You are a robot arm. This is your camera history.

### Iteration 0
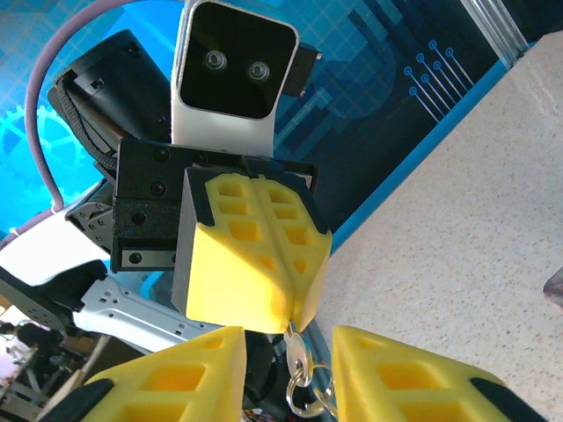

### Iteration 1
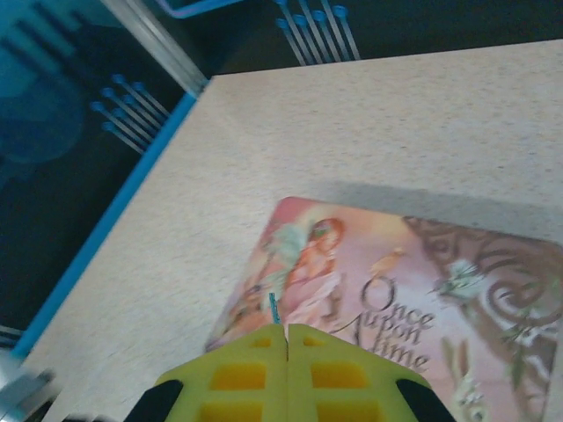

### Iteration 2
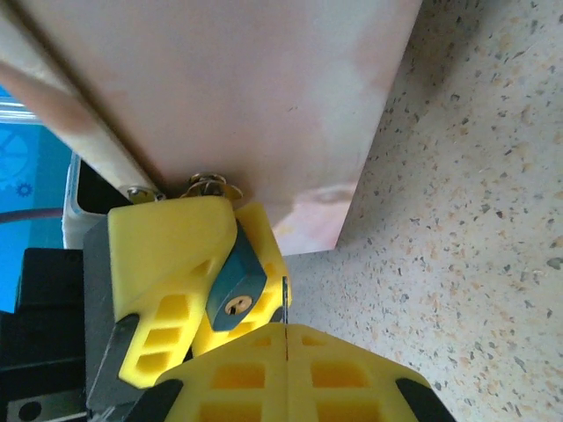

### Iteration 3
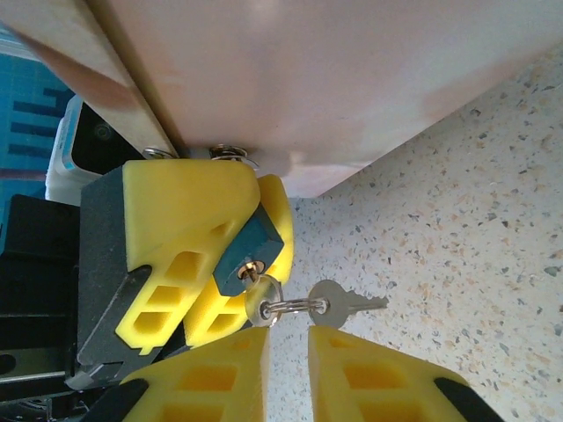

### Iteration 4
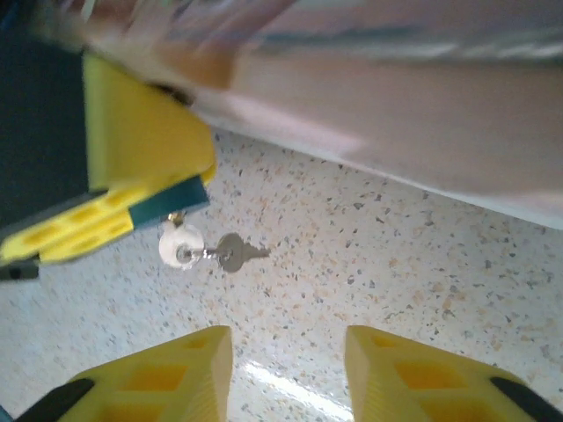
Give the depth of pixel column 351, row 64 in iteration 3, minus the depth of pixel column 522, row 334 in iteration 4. -55 mm.
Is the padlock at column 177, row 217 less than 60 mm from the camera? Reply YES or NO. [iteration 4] NO.
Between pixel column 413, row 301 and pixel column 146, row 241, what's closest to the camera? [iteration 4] Pixel column 413, row 301.
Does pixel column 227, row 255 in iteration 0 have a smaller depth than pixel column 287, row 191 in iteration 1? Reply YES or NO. YES.
